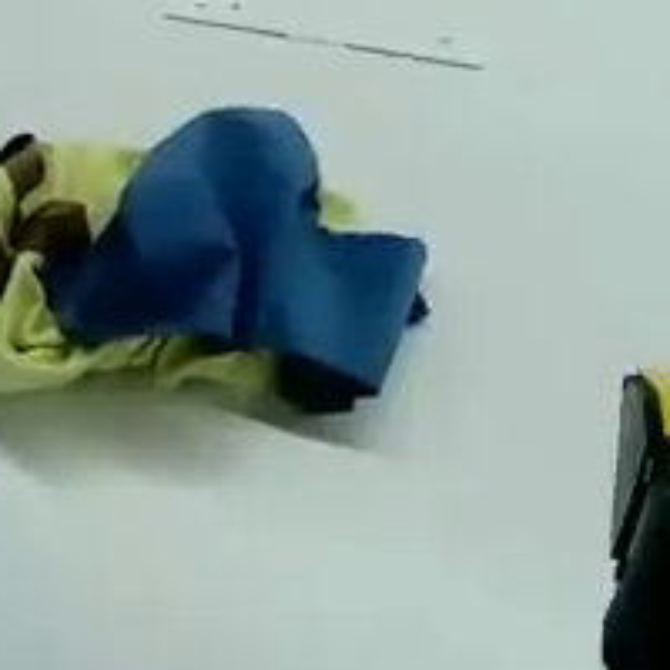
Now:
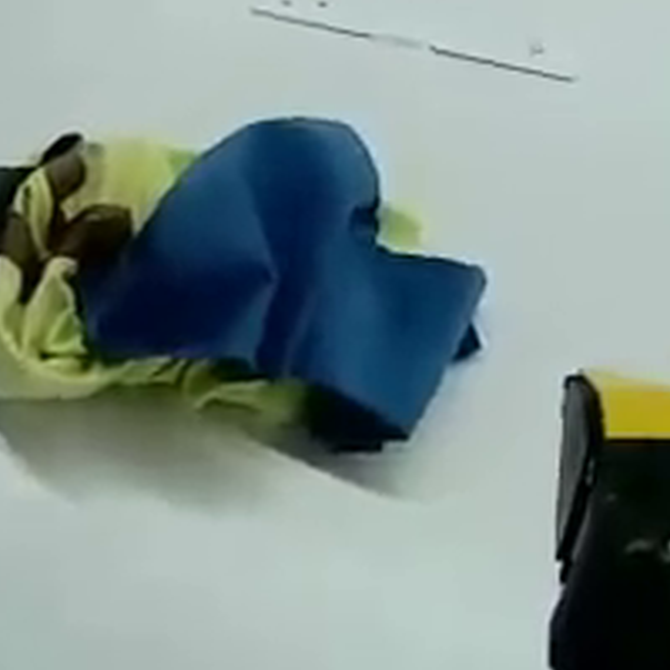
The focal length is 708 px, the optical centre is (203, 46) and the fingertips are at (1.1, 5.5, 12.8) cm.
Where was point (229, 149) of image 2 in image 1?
[182, 141]
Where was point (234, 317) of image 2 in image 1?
[202, 297]
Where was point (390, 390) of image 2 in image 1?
[353, 354]
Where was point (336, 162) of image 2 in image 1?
[282, 149]
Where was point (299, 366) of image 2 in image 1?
[268, 337]
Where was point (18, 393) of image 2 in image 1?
out of view
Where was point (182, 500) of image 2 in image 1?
[162, 475]
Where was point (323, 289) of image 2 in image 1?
[281, 266]
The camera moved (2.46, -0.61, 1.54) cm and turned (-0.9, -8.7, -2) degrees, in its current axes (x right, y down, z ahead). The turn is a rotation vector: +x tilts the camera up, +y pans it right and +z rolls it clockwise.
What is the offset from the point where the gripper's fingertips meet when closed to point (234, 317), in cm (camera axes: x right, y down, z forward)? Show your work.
Same point in image 1: (202, 297)
Lens distortion: large, but it mostly cancels out here
Without the rotation = (202, 297) rotated by (0.9, 8.7, 2) degrees = (301, 289)
Parallax in x = 301 - 234 = 67 px
Pixels from centre = 301 - 203 = 98 px
Depth = (focal length * move right - pixels from centre * move ahead) / parallax = (708 * 2.46 - 98 * 1.54) / 67 = (1741.68 - 150.92) / 67 = 1590.76 / 67 = 23.7 cm
Right of the camera ≈ 1.1 cm
Down from the camera ≈ 9.6 cm
Offset = (right, down, depth) - fingertips = (1.1, 9.6, 23.7) - (1.1, 5.5, 12.8) = (0.0, 4.1, 10.9) cm
Would closing now pinch that exact spot? no
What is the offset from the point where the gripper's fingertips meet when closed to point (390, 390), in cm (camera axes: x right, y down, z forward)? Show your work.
Same point in image 1: (353, 354)
Lens distortion: too large to triangulate
Depth by eye ≈ 23.0 cm
Right of the camera ≈ 6.8 cm
Down from the camera ≈ 12.5 cm
Offset = (right, down, depth) - fingertips = (6.8, 12.5, 23.0) - (1.1, 5.5, 12.8) = (5.7, 7.0, 10.2) cm
Would closing now pinch that exact spot? no
